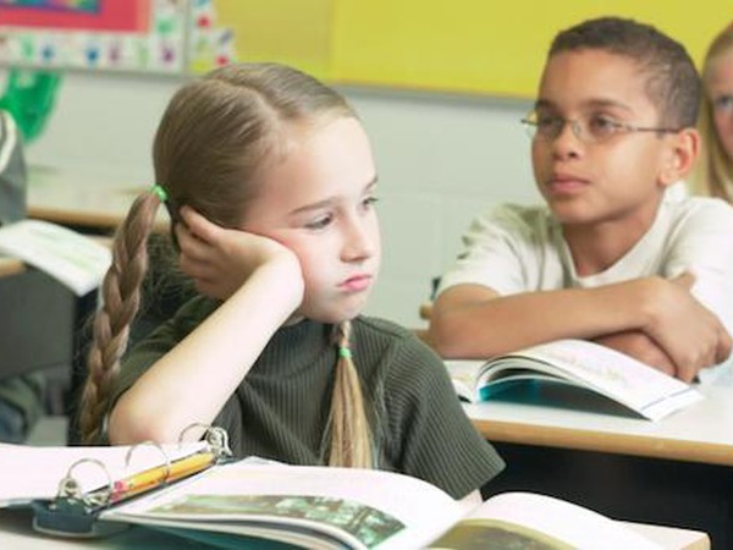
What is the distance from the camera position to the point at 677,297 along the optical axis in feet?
13.4

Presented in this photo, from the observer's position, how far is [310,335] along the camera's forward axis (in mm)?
3103

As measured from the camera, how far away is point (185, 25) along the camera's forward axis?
25.7 ft

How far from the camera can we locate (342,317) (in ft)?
9.90

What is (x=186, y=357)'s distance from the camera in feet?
8.99

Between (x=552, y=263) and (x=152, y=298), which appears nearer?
(x=152, y=298)

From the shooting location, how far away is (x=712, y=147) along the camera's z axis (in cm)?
579

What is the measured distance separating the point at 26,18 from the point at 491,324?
419 centimetres

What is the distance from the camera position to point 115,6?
799 centimetres

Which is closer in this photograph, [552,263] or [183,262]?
[183,262]

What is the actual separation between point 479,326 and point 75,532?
2048mm

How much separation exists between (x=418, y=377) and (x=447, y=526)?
952mm

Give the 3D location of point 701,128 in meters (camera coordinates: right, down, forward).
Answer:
(0.63, -0.27, 5.80)

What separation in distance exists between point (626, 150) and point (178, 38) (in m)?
3.59

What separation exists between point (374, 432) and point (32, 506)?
915mm

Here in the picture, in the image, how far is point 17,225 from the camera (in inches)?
221

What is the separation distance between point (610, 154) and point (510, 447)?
857mm

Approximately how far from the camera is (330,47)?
754 centimetres

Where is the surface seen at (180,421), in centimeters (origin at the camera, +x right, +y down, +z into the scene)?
(-16, 13, 268)

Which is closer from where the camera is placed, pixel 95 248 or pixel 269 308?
pixel 269 308

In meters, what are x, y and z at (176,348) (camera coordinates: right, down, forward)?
(-0.17, 0.07, 2.78)

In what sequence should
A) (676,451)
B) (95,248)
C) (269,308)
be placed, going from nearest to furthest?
(269,308)
(676,451)
(95,248)

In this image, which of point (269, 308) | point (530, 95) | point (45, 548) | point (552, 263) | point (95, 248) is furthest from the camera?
point (530, 95)
